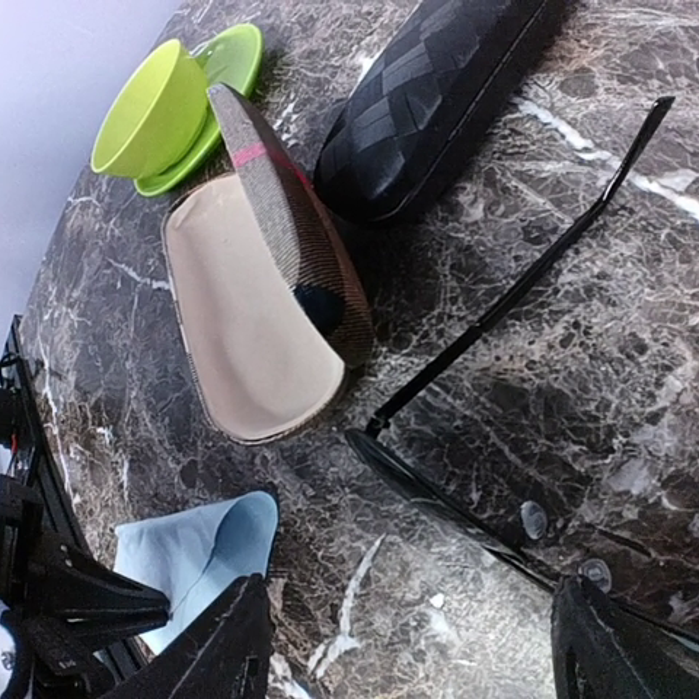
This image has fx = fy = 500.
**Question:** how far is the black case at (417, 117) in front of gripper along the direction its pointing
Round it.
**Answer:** 12 cm along the approach axis.

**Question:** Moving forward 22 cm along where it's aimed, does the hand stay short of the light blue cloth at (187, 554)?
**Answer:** No

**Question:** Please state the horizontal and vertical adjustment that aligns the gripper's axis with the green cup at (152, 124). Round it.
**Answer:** The sideways and vertical offset from the gripper's axis to the green cup at (152, 124) is 17 cm to the left and 10 cm up.

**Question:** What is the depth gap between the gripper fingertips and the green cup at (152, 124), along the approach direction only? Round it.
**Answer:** 24 cm.

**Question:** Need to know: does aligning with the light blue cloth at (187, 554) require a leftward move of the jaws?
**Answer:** Yes

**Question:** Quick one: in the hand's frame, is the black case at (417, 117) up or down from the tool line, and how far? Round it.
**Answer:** For the arm to point straight at the black case at (417, 117), its up/down shift in the gripper's own frame is 9 cm up.

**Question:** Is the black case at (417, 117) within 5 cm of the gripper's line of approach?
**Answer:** No

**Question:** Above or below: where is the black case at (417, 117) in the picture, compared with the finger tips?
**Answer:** The black case at (417, 117) appears above the finger tips in the picture.

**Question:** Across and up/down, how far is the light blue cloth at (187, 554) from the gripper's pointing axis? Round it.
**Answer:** It's 12 cm to the left and 11 cm down.

